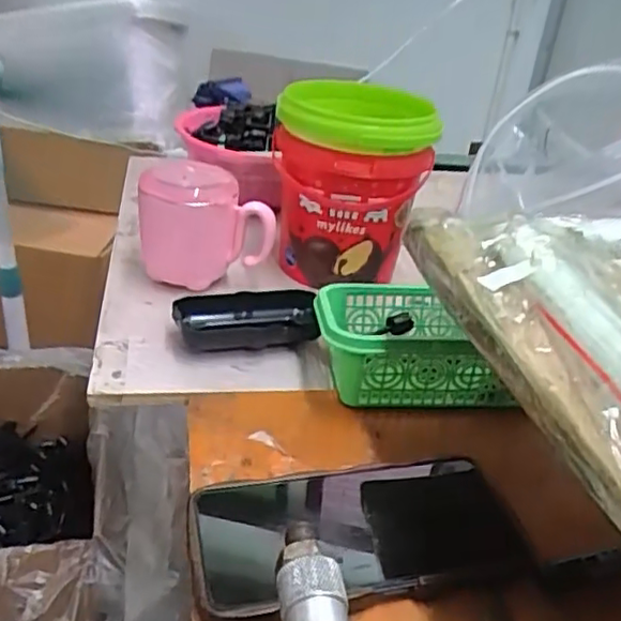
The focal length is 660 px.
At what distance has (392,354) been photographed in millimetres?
406

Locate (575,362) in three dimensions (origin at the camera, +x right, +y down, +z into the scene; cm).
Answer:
(9.9, 1.9, 24.7)

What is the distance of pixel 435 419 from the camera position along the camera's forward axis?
1.431 ft

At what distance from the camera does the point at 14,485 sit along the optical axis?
80.6 cm

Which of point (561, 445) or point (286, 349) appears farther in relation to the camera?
point (286, 349)

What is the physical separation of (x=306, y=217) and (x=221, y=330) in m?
0.122

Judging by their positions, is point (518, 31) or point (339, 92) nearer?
point (339, 92)

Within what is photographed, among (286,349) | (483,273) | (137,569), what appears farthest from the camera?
(137,569)

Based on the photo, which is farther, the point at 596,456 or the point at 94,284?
the point at 94,284

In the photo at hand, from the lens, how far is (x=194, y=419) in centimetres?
41.4

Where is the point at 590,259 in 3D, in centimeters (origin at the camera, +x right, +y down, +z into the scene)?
(13.5, -2.4, 31.7)

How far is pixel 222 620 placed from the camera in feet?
0.943

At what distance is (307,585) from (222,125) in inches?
23.69

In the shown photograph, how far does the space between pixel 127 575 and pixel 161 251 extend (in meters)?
0.334

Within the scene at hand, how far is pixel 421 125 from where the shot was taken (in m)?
0.505

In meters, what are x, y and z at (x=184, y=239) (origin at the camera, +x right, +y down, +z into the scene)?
(-0.102, -0.057, 0.532)

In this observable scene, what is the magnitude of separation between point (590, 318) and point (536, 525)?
170 mm

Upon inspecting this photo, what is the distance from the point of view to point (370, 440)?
0.411m

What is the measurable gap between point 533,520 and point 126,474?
581 mm

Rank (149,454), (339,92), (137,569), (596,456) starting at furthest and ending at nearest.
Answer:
(149,454) > (137,569) > (339,92) > (596,456)

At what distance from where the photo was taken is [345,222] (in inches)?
21.08

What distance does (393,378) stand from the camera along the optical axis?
16.51 inches

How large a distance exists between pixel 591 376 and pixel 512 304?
0.201 feet
